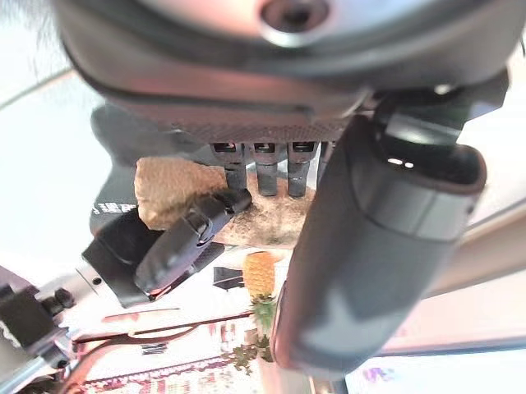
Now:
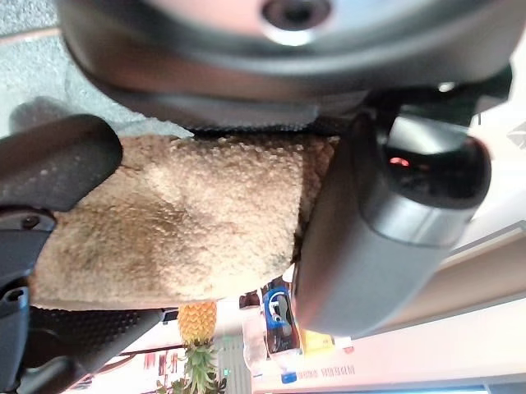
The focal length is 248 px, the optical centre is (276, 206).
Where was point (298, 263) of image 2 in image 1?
on the gripper
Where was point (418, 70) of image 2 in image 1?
on the gripper
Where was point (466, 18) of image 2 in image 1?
on the gripper
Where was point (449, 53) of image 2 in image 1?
on the gripper
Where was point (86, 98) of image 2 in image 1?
hidden
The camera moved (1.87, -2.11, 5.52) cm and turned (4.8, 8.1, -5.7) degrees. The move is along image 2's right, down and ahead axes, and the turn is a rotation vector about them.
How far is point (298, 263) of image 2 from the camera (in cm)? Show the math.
Same point in image 1: it moves with the camera, so can't triangulate
Depth ≈ 9.6 cm
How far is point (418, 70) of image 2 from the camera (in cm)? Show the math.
Same point in image 1: it moves with the camera, so can't triangulate
Depth ≈ 4.5 cm
